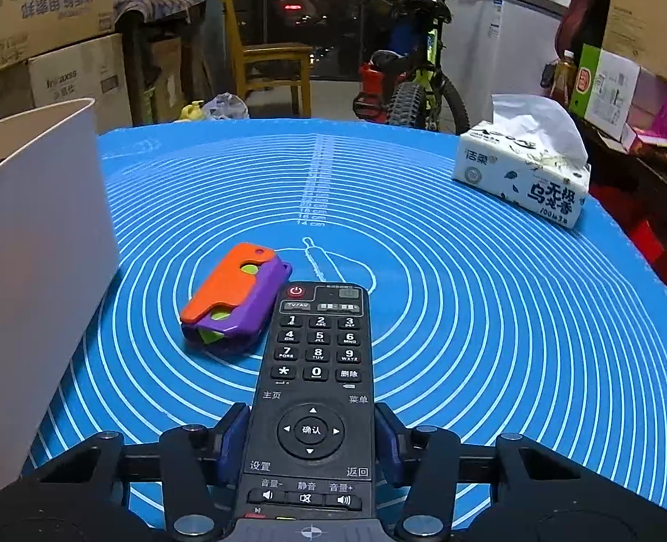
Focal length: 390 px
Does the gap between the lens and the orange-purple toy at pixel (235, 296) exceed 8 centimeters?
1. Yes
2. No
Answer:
1. Yes
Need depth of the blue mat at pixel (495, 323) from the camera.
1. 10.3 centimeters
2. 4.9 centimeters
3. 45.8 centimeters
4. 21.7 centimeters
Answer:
4. 21.7 centimeters
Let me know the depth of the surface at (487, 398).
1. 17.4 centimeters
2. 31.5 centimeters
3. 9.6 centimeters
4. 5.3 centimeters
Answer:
1. 17.4 centimeters
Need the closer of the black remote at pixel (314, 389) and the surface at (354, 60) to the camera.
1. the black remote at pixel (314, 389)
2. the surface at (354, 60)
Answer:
1. the black remote at pixel (314, 389)
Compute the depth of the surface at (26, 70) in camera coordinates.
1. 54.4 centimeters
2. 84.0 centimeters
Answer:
1. 54.4 centimeters
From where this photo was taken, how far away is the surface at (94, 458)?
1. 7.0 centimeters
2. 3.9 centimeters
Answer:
1. 7.0 centimeters
